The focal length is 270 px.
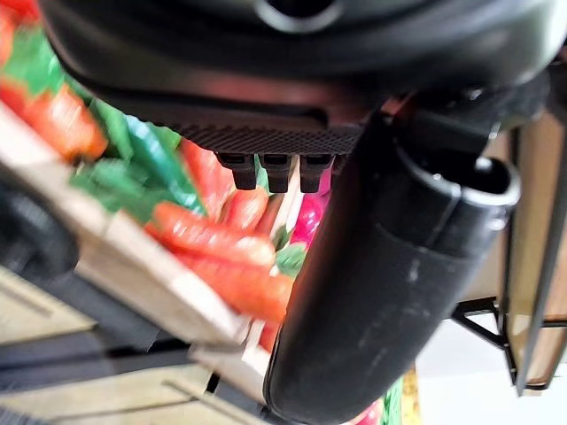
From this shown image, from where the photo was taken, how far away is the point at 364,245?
0.188ft

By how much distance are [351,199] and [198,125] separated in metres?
0.042

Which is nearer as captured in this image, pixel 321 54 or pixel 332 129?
pixel 321 54

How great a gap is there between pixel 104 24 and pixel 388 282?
0.224 feet

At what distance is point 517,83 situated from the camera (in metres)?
0.048

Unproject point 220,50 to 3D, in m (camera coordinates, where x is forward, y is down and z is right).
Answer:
(0.043, -0.028, -0.012)

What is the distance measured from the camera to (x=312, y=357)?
0.072 m

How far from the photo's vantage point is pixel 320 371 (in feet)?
0.241

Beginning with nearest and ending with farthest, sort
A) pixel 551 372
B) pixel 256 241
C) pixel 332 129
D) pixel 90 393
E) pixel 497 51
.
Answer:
1. pixel 497 51
2. pixel 332 129
3. pixel 256 241
4. pixel 90 393
5. pixel 551 372

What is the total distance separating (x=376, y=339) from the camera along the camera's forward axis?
6.4cm

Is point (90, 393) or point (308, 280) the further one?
point (90, 393)

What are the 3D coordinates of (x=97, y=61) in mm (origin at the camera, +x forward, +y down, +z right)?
(46, -28, -35)

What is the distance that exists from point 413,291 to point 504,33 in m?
0.048

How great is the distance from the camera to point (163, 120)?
6.0cm

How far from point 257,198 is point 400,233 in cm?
25.2

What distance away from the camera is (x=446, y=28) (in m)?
0.040

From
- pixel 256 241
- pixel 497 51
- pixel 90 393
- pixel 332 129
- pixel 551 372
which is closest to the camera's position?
pixel 497 51

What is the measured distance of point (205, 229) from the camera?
19.4 centimetres

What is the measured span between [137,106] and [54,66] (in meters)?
0.122

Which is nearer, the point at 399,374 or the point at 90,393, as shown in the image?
the point at 399,374

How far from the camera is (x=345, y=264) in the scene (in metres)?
0.060

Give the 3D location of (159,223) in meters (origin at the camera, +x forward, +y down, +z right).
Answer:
(0.170, 0.000, -0.087)
